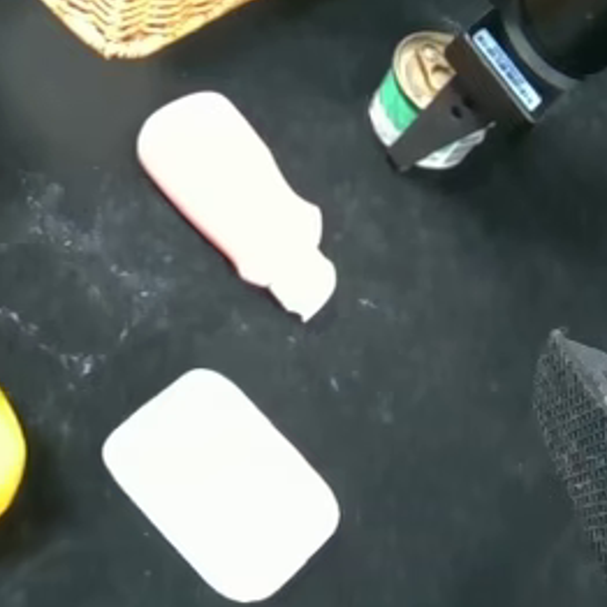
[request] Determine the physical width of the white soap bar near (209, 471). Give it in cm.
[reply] I'd estimate 8.8cm.
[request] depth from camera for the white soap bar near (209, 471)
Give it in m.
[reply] It's about 0.294m away.
